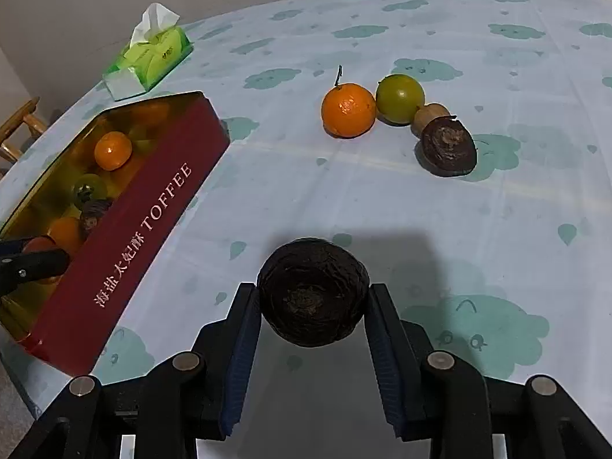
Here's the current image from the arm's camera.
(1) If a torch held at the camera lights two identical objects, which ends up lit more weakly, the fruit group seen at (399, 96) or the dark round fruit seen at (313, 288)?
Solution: the fruit group
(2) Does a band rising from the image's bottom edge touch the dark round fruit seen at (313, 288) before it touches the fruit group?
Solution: yes
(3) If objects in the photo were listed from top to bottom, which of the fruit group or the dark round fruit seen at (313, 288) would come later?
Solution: the dark round fruit
